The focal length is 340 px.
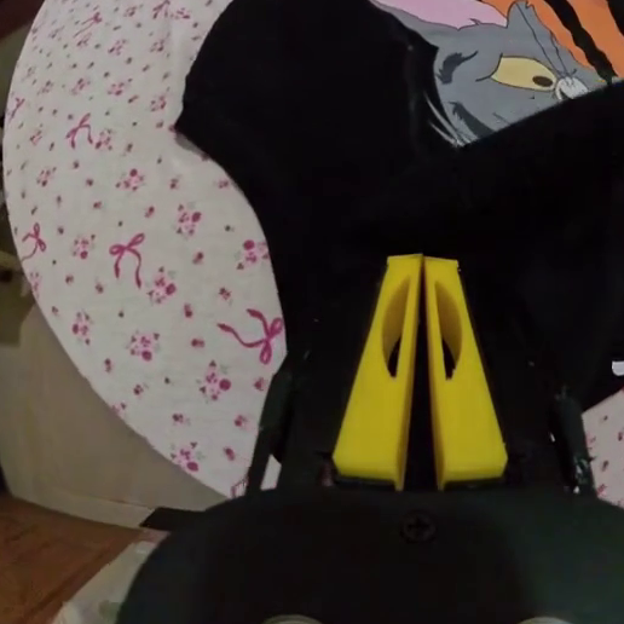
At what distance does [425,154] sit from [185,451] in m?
0.24

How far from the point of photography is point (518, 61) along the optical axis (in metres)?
0.19

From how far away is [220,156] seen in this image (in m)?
0.21

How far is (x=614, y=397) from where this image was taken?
17.1cm

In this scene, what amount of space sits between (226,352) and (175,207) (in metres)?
0.10

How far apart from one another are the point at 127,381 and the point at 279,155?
171 mm

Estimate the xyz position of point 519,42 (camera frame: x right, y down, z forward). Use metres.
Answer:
(0.164, -0.234, 0.196)

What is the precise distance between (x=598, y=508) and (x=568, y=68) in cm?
34.0

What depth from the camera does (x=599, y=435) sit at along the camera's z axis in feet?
0.56

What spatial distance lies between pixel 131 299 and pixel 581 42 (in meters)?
0.44

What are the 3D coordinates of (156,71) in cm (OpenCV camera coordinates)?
(-14.1, -18.0, 22.7)

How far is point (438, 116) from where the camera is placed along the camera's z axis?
19.7 centimetres

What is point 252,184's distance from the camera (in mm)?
206

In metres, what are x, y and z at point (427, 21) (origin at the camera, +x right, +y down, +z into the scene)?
(0.078, -0.238, 0.204)

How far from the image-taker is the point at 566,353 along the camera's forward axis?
0.566ft

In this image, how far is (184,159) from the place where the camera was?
215 millimetres

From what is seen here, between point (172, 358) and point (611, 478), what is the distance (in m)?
0.31

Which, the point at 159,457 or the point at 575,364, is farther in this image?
the point at 159,457

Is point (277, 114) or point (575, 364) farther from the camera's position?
point (277, 114)

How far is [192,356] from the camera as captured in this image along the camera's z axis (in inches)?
8.02
